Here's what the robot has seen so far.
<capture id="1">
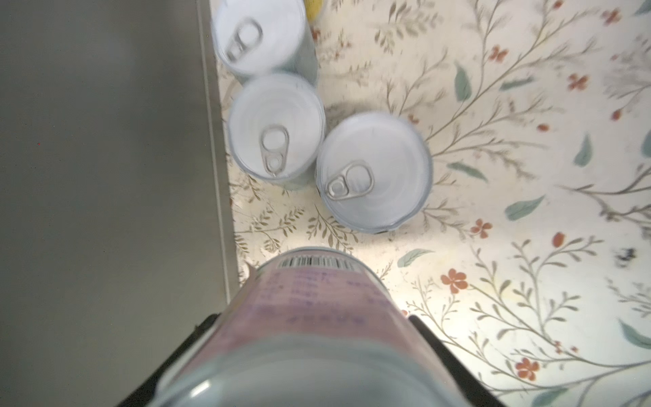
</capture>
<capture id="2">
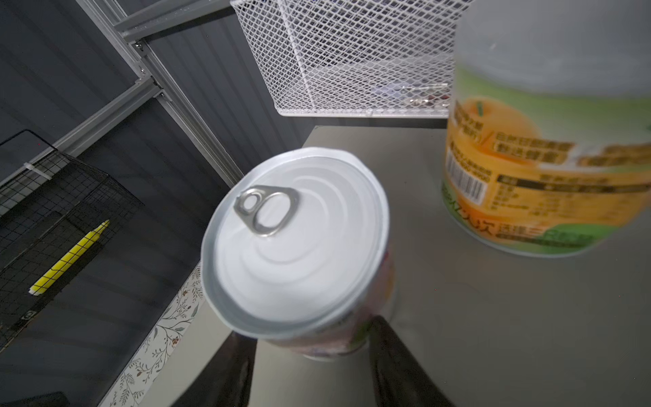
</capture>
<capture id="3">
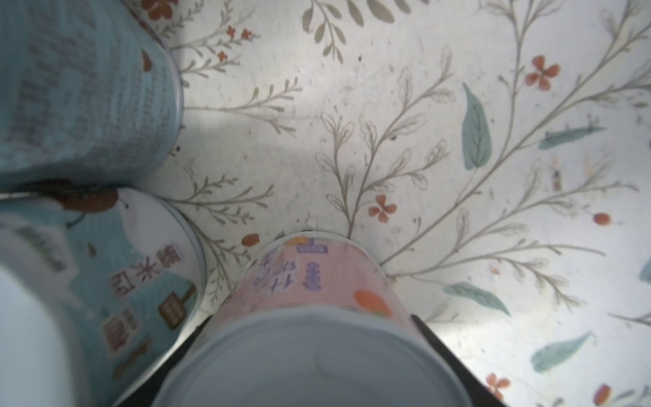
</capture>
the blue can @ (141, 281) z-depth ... 7.2 cm
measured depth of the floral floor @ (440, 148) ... 10.3 cm
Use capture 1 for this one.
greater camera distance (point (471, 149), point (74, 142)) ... point (471, 149)
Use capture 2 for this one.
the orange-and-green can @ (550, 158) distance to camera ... 7.2 cm
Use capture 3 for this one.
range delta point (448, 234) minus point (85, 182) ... 2.8 cm
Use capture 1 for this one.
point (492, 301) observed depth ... 18.5 cm
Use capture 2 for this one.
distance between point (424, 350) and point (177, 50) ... 59.5 cm
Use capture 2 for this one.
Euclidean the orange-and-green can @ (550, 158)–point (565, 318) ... 6.6 cm
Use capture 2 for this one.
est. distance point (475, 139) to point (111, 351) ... 81.4 cm
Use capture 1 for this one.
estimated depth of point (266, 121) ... 16.7 cm
